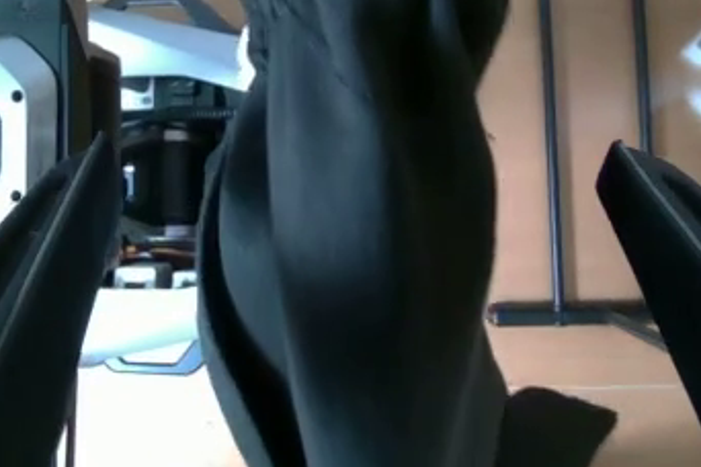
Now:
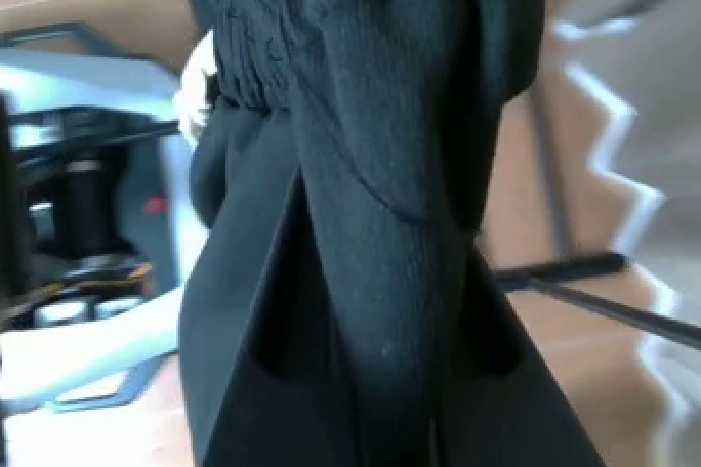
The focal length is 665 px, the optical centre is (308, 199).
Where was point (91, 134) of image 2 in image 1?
[186, 104]
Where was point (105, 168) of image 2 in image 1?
[196, 141]
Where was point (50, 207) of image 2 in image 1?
[133, 171]
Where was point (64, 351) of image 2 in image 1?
[135, 314]
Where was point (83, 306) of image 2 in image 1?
[155, 272]
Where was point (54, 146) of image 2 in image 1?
[149, 112]
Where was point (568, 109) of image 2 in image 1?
[685, 142]
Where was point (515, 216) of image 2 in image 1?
[606, 245]
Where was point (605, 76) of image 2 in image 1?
out of view
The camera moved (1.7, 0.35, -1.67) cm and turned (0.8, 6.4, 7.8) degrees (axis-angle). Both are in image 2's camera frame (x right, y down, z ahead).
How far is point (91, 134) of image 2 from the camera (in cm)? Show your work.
In image 1: (186, 104)
Lens distortion: small
Corrected for the turn = (186, 104) rotated by (-0.8, -6.4, -7.8) degrees = (96, 134)
Shift in x = 96 - 91 = 5 px, too small to triangulate
Estimated depth ~ 111.7 cm
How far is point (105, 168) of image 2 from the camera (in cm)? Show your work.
In image 1: (196, 141)
Lens distortion: small
Corrected for the turn = (196, 141) rotated by (-0.8, -6.4, -7.8) degrees = (112, 170)
Shift in x = 112 - 105 = 7 px, too small to triangulate
Estimated depth ~ 112.4 cm
